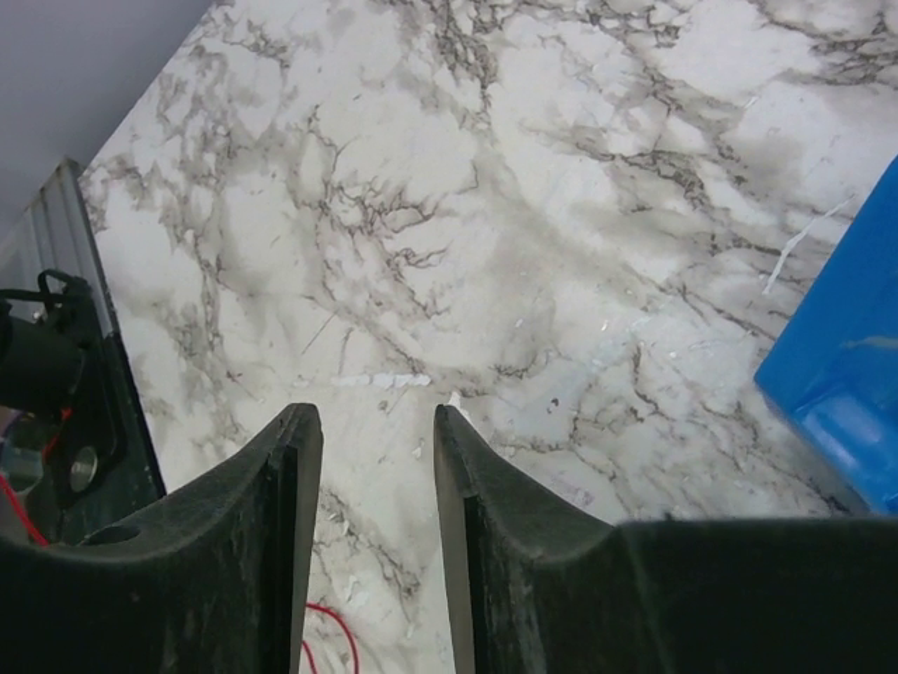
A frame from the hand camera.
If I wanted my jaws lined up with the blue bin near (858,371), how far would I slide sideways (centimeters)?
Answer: 11.4 cm to the right
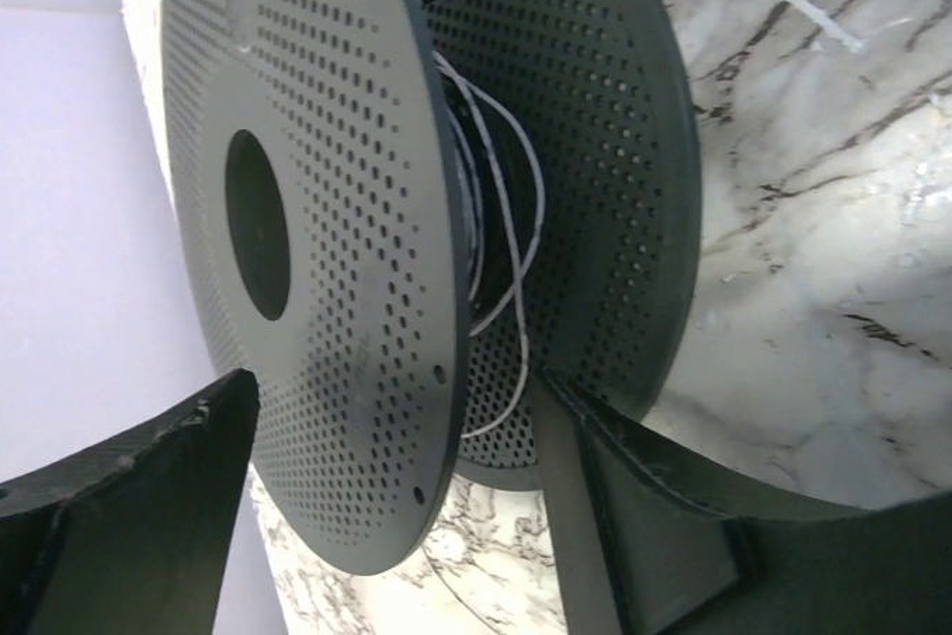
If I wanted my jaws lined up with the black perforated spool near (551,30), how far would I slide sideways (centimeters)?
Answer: 3.8 cm to the right
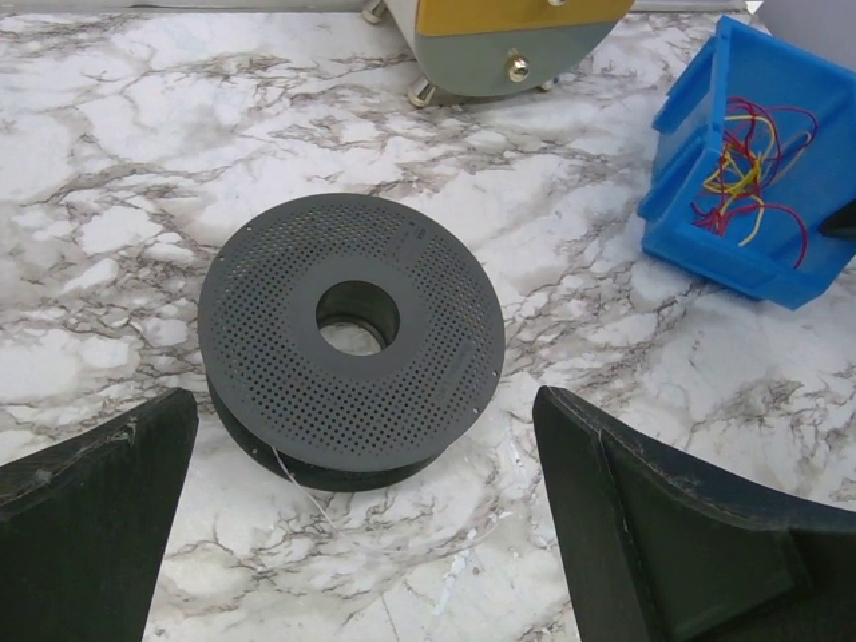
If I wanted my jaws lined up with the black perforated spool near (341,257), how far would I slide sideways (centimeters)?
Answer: 2.8 cm to the left
